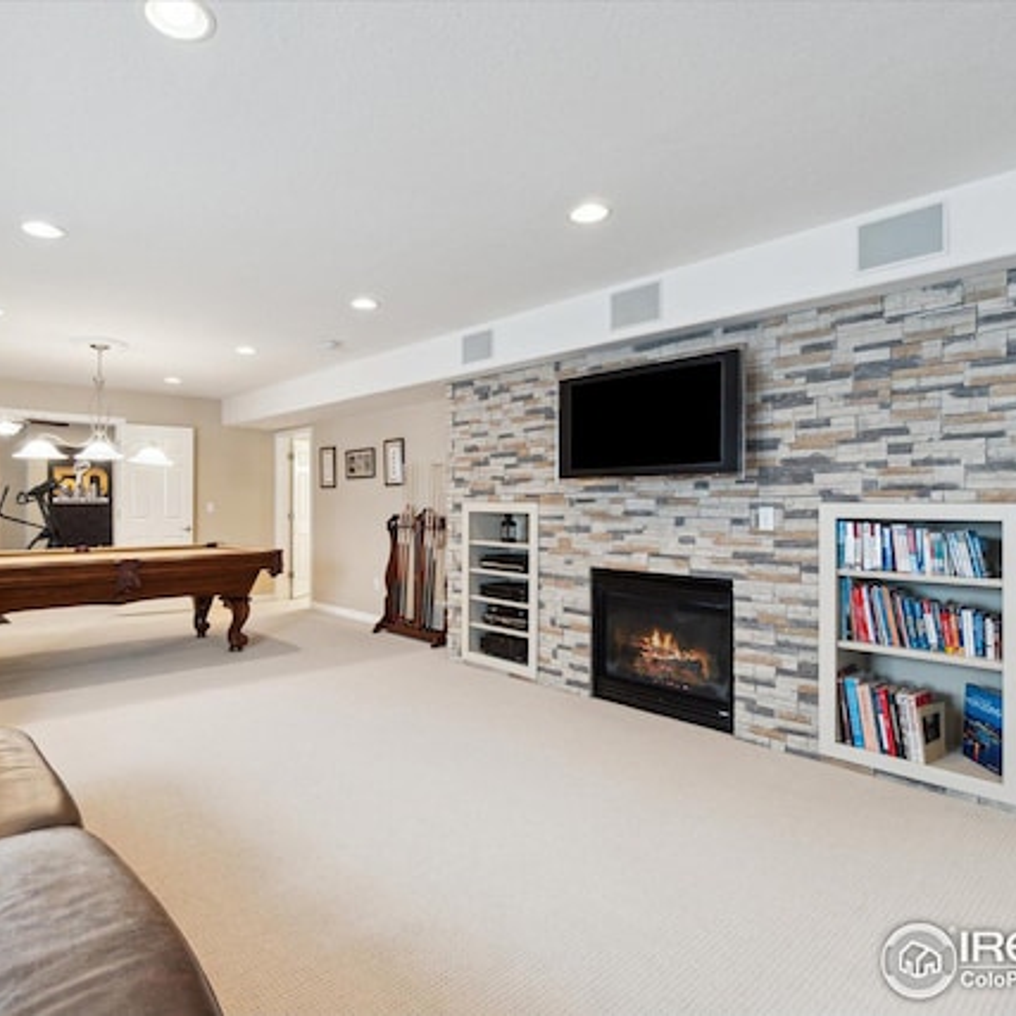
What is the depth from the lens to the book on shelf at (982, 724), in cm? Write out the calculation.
Edge pixels: (985, 686), (984, 768)
Actual span across the line of sight ≈ 34.5 cm
Span in pixels = √((985 - 984)² + (768 - 686)²) = 82 px
Focal length ≈ 670 px
Depth = focal length · actual span / span in pixels = 670 · 34.5 / 82 = 281.9 cm
